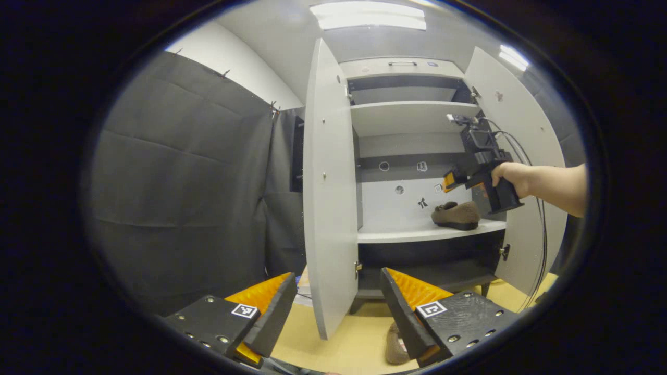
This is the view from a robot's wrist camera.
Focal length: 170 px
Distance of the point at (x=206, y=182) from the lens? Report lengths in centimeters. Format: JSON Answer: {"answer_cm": 73.0}
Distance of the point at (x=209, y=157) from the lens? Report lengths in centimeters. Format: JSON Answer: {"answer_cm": 75.9}
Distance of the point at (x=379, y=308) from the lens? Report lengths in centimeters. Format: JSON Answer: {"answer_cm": 40.5}
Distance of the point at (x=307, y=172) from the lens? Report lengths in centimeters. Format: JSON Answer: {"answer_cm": 20.3}
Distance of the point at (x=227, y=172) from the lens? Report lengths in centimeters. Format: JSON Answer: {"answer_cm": 88.0}
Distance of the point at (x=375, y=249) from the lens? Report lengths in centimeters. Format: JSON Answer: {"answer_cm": 63.4}
